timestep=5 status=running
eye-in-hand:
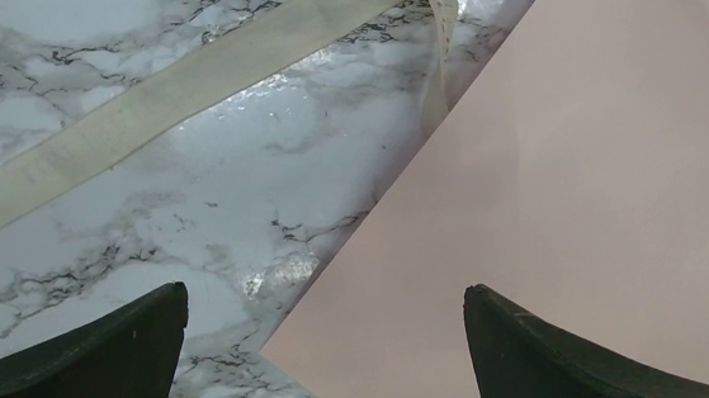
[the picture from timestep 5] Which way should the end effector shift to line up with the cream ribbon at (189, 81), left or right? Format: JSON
{"answer": "left"}
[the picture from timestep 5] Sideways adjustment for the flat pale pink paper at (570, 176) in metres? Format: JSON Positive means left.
{"left_m": -0.121}
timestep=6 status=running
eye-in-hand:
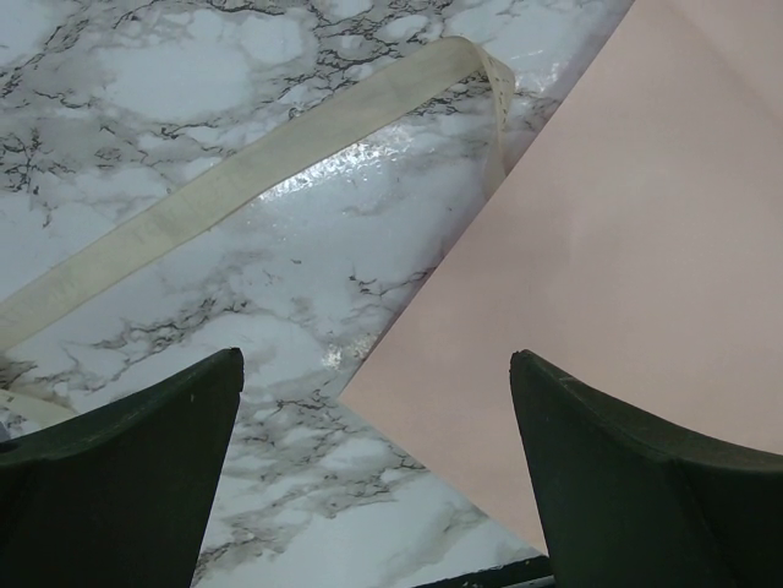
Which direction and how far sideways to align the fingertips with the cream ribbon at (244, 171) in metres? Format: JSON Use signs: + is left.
{"left_m": 0.075}
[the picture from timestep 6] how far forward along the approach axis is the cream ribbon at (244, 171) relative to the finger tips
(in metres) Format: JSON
{"answer_m": 0.139}
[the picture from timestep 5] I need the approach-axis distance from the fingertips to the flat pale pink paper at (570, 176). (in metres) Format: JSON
{"answer_m": 0.102}
